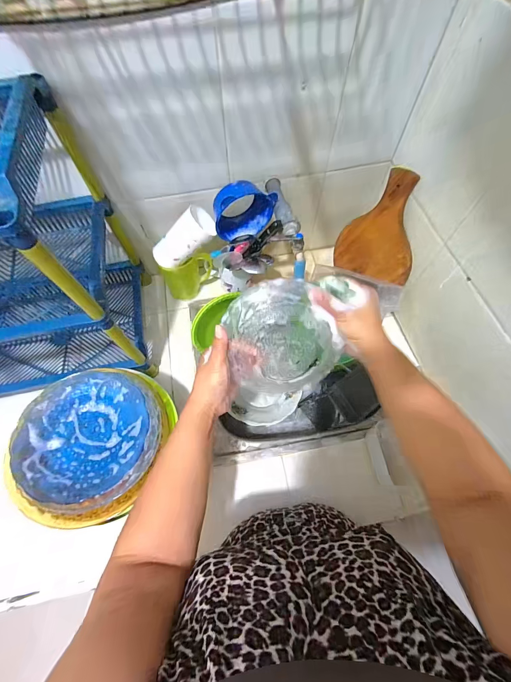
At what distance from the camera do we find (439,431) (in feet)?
1.019

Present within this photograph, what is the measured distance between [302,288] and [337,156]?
364mm

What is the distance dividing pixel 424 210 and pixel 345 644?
2.022 ft

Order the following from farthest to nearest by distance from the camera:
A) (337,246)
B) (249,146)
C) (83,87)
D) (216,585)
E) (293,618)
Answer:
(337,246)
(249,146)
(83,87)
(216,585)
(293,618)

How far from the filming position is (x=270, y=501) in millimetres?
534

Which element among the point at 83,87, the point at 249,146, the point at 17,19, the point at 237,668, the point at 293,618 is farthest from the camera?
the point at 249,146

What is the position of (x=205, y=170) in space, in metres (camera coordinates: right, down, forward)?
(-0.093, -0.317, 0.542)

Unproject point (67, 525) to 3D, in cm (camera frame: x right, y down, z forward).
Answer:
(-25.5, 24.9, 39.4)

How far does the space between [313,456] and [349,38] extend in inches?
26.46

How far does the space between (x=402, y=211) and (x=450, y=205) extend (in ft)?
0.334

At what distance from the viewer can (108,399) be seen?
46.6 cm

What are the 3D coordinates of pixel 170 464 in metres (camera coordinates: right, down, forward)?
(-0.103, 0.151, 0.356)

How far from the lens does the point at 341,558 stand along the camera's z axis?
0.949ft

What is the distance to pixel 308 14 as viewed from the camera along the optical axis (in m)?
0.385

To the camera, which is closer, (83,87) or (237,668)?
(237,668)

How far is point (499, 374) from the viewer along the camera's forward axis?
1.474 feet

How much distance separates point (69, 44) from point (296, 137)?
34.4 cm

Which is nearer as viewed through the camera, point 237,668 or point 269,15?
point 237,668

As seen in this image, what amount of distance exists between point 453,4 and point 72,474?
2.809 ft

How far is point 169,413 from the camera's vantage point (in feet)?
1.614

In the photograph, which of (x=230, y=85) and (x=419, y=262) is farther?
(x=419, y=262)

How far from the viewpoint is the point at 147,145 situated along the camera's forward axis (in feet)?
1.595

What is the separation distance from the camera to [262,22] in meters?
0.382
